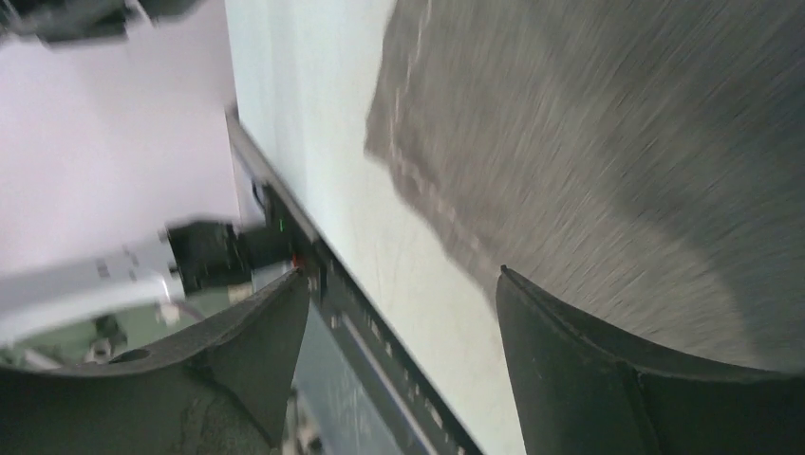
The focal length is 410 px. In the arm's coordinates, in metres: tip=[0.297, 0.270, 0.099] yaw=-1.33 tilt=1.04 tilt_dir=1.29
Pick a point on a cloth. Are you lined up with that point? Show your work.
Cloth: at (585, 123)
Where the gripper would land if it went straight down: (545, 222)
Offset right in the image ≈ 0.011 m
Offset up in the image ≈ 0.048 m
Image right, in the arm's axes = (cos(yaw), sin(yaw)) = (cos(-1.33), sin(-1.33)) = (0.238, -0.971)
Image up, in the arm's axes = (-sin(yaw), cos(yaw)) = (0.971, 0.238)
Move = offset right * image right + offset up * image up = 0.011 * (0.238, -0.971) + 0.048 * (0.971, 0.238) = (0.049, 0.001) m
Goal = tip + move = (0.297, 0.270) + (0.049, 0.001) = (0.346, 0.271) m
Distance to move = sqrt(0.049^2 + 0.001^2) = 0.049 m
Lined up (within 0.02 m)? 0.049 >= 0.02, so no
